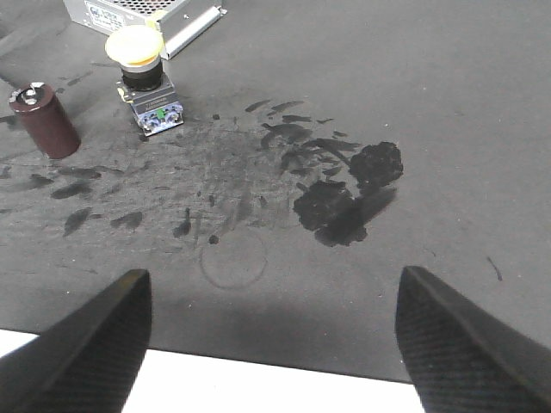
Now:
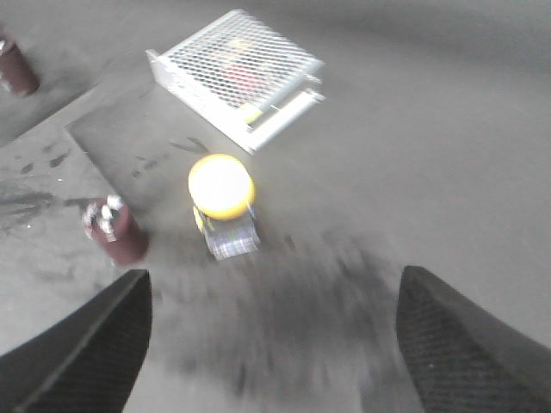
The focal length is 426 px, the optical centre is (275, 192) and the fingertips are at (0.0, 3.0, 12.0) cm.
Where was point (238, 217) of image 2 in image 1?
[156, 73]
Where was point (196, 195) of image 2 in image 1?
[115, 55]
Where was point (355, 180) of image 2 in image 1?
[268, 64]
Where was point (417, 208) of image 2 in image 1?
[325, 76]
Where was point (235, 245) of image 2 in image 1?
[163, 122]
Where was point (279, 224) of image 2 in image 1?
[205, 108]
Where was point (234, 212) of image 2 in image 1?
[150, 60]
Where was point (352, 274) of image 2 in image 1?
[277, 131]
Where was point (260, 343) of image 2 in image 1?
[201, 194]
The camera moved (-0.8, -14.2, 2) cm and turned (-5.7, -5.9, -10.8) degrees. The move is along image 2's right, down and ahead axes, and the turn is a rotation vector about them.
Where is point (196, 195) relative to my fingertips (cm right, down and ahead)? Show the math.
In image 1: (115, 55)
Lens distortion: small
With the camera's turn undone = (115, 55) rotated by (5.7, 5.9, 10.8) degrees = (190, -13)
Shift in y = -13 - 195 = -208 px
Pixels from centre = -13 - 192 = -205 px
Depth = (focal length · move down - pixels from centre · move ahead) / shift = (426 · (-14.2) - (-205) · 2) / (-208) = (-6049.2 - (-410)) / (-208) = -5639.2 / (-208) = 27.1 cm
Right of the camera = (x - centre x) · depth / focal length = (196 - 275) · 27.1 / 426 = -5.0 cm
Down from the camera = (y - centre y) · depth / focal length = (195 - 192) · 27.1 / 426 = 0.2 cm
Offset = (right, down, depth) - fingertips = (-5.0, 0.2, 27.1) - (0.0, 3.0, 12.0) = (-5.0, -2.8, 15.1) cm
Between the fingers? no
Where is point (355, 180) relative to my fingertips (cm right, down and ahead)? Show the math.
In image 1: (268, 64)
Lens distortion: small
With the camera's turn undone = (268, 64) rotated by (5.7, 5.9, 10.8) degrees = (342, 21)
Shift in y = 21 - 180 = -159 px
Pixels from centre = 21 - 192 = -171 px
Depth = (focal length · move down - pixels from centre · move ahead) / shift = (426 · (-14.2) - (-171) · 2) / (-159) = (-6049.2 - (-342)) / (-159) = -5707.2 / (-159) = 35.9 cm
Right of the camera = (x - centre x) · depth / focal length = (355 - 275) · 35.9 / 426 = 6.7 cm
Down from the camera = (y - centre y) · depth / focal length = (180 - 192) · 35.9 / 426 = -1.0 cm
Offset = (right, down, depth) - fingertips = (6.7, -1.0, 35.9) - (0.0, 3.0, 12.0) = (6.7, -4.0, 23.9) cm
Between the fingers? no
